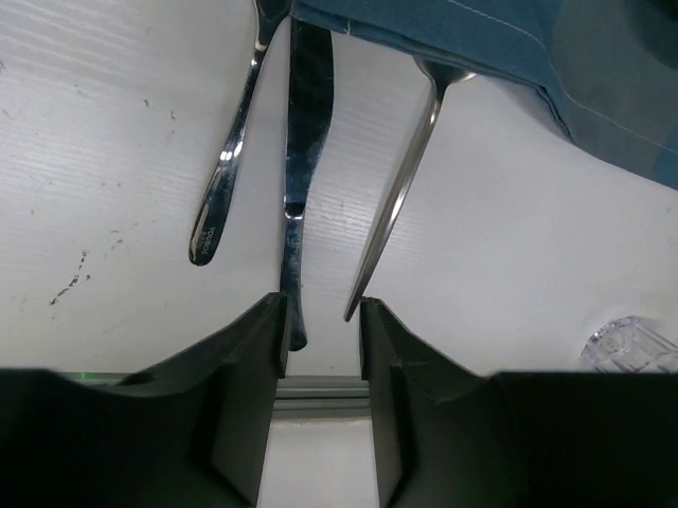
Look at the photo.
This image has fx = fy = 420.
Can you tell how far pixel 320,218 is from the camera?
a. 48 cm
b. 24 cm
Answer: b
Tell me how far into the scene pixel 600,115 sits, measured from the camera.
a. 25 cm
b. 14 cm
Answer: a
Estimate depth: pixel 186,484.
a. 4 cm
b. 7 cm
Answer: b
